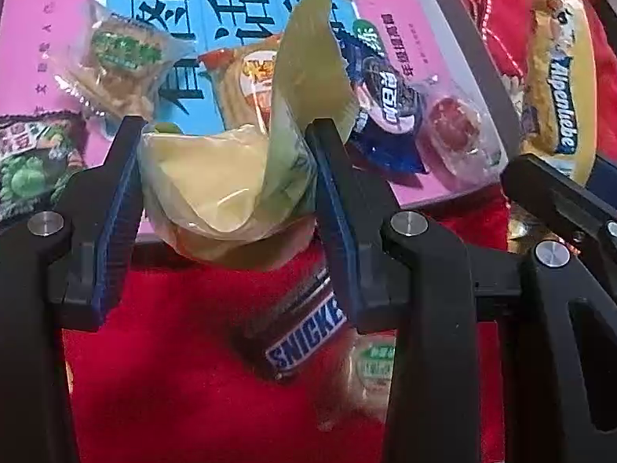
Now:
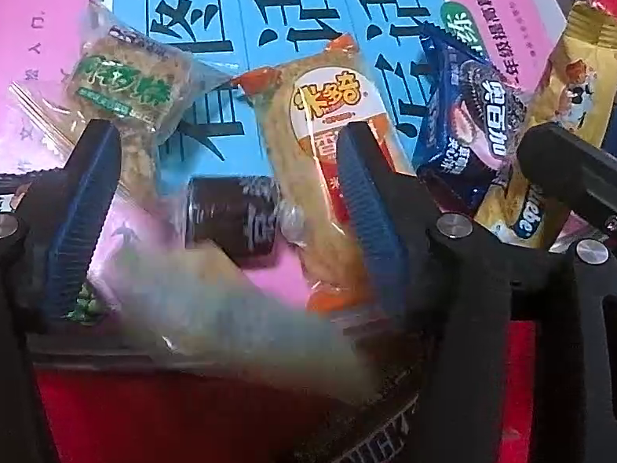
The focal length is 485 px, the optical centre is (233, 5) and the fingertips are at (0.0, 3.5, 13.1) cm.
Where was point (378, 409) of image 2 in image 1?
[307, 302]
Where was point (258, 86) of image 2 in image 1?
[216, 62]
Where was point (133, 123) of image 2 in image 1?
[138, 75]
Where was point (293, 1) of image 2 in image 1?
[240, 10]
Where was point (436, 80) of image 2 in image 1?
[345, 67]
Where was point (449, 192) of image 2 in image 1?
[359, 151]
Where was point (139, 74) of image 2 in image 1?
[137, 43]
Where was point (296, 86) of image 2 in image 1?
[244, 61]
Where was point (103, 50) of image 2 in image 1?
[108, 28]
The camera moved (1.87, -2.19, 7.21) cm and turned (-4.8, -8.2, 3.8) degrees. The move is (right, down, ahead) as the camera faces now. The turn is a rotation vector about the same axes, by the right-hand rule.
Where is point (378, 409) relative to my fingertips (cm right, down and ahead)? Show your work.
Same point in image 1: (307, 302)
Lens distortion: too large to triangulate
Depth ≈ 11.2 cm
Right of the camera ≈ 4.7 cm
Down from the camera ≈ 13.2 cm
From the fingertips = (right, down, depth) - fingertips = (4.7, 13.2, 11.2) - (0.0, 3.5, 13.1) = (4.7, 9.7, -1.9) cm
Is that point where the fingertips would close? no
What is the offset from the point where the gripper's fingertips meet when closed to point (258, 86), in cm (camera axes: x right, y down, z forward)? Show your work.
Same point in image 1: (216, 62)
Lens distortion: small
Without the rotation = (216, 62) rotated by (4.8, 8.2, -3.8) degrees = (288, 20)
Disparity in y = 20 - 86 = -66 px
Pixels from centre = 20 - 5 = 15 px
Depth = (focal length * move down - pixels from centre * move ahead) / disparity = (485 * (-2.19) - 15 * 7.21) / (-66) = (-1062.15 - 108.15) / (-66) = -1170.3 / (-66) = 17.7 cm
Right of the camera = (x - centre x) * depth / focal length = (258 - 233) * 17.7 / 485 = 0.9 cm
Down from the camera = (y - centre y) * depth / focal length = (86 - 5) * 17.7 / 485 = 3.0 cm
From the fingertips = (right, down, depth) - fingertips = (0.9, 3.0, 17.7) - (0.0, 3.5, 13.1) = (0.9, -0.5, 4.6) cm
Is that point where the fingertips would close? no
